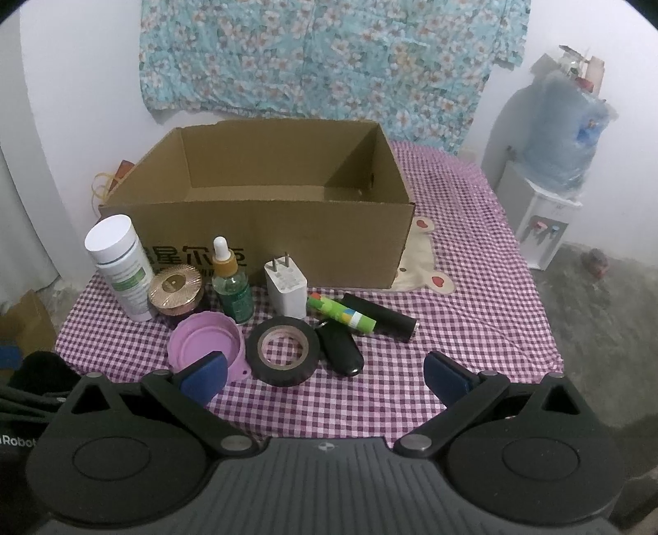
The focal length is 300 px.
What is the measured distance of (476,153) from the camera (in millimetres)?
971

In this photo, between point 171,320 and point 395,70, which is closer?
point 171,320

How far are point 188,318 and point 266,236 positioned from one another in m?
0.10

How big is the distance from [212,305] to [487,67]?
3.439ft

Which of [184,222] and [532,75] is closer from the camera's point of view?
[184,222]

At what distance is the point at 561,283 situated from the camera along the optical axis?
3.275 feet

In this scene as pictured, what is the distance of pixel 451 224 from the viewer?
40.9cm

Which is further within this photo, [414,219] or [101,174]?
[101,174]

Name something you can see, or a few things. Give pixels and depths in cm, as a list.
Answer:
- cardboard box (288, 231): 26.0 cm
- checked cloth (473, 264): 35.4 cm

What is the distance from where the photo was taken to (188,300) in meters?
0.25

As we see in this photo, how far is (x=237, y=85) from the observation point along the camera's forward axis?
34.05 inches

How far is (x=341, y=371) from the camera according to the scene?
9.64 inches

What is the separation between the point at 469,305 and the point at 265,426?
0.24m

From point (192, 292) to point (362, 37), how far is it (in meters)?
0.91

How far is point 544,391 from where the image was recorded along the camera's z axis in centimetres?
6.6

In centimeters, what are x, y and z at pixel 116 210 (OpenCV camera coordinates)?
(-19.7, -6.6, 23.5)

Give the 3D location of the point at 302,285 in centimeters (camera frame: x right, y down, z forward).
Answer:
(-2.0, 0.4, 26.0)

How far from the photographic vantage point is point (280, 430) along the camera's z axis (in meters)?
0.22
